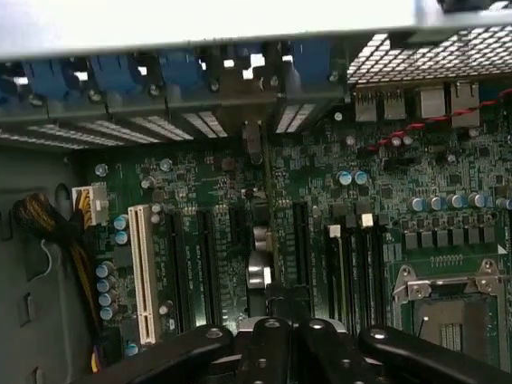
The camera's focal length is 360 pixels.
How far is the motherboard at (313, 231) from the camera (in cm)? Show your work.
Real size ~ 27.4 cm
Edge pixels: (94, 231), (509, 231)
Size in the image = 509 - 94 = 415 px
Distance = focal length * real size / size in the image = 360 * 27.4 / 415 = 23.8 cm
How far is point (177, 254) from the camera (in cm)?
22.8
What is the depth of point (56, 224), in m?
0.166
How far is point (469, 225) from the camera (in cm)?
23.4
